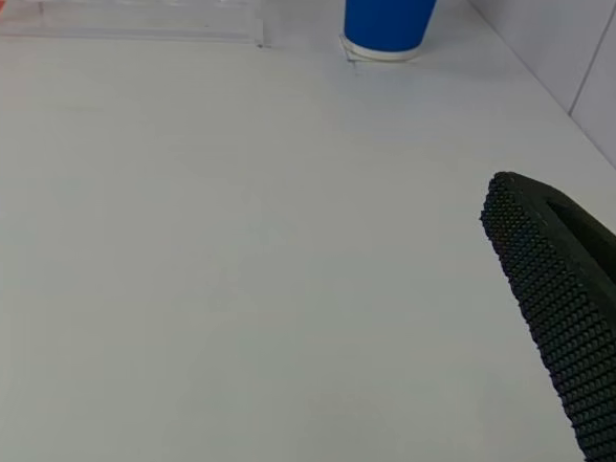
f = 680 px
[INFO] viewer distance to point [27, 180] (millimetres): 353
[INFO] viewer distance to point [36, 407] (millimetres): 244
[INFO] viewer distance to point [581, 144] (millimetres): 463
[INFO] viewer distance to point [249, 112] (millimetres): 442
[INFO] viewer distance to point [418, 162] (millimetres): 420
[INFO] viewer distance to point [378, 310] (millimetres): 316
